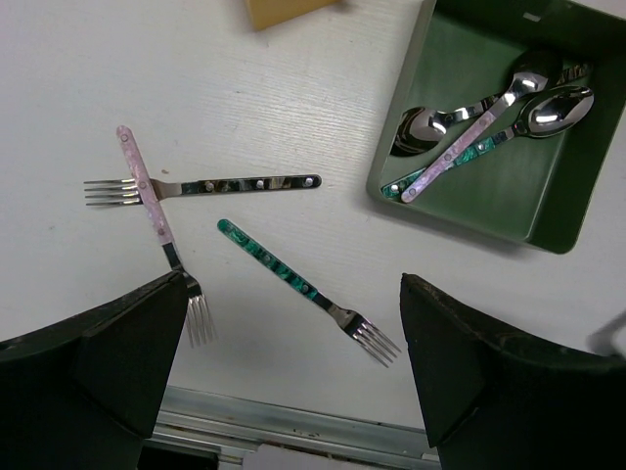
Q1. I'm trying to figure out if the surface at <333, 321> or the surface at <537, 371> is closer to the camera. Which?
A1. the surface at <537, 371>

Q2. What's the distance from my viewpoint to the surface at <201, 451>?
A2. roughly 390 mm

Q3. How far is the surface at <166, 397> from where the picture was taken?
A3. roughly 393 mm

